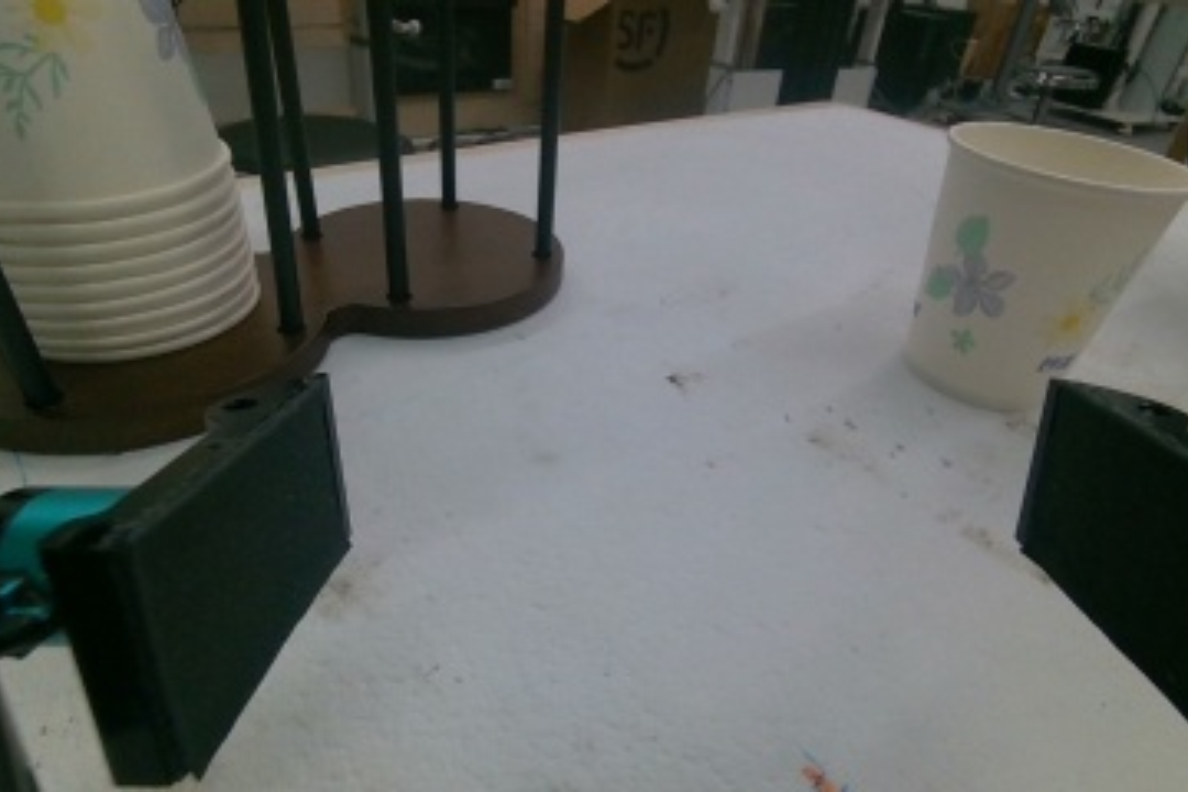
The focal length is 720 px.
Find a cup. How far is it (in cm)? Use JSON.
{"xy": [1041, 262], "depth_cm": 21.3}
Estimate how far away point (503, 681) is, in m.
0.14
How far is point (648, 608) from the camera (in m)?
0.16
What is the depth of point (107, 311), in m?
0.19
